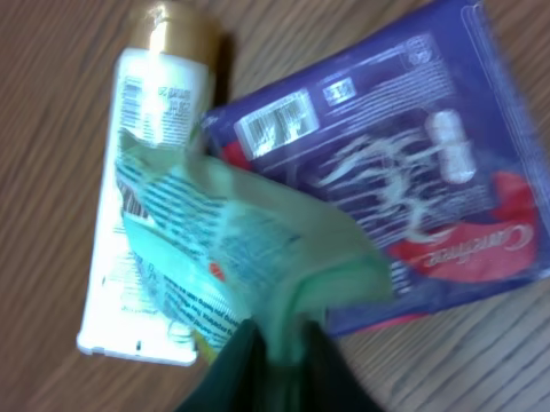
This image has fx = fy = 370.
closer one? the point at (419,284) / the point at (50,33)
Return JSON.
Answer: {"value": "point at (419,284)"}
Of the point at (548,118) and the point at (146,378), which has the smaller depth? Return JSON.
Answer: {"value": "point at (548,118)"}
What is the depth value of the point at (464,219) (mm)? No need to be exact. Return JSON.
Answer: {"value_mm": 168}
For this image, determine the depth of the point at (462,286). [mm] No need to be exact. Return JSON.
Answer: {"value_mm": 174}
